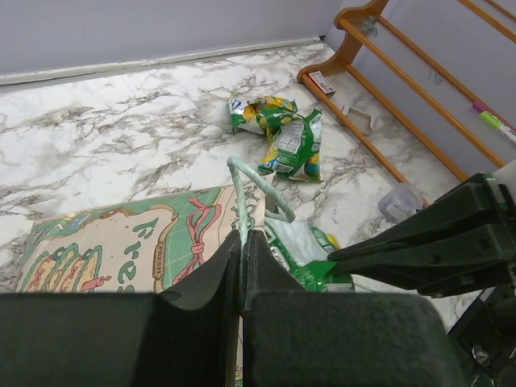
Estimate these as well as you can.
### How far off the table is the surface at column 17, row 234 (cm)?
0.0

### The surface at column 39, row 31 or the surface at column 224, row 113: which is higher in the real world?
surface at column 39, row 31

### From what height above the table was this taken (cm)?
42.8

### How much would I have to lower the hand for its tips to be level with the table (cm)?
29.8

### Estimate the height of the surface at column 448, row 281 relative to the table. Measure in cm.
24.6

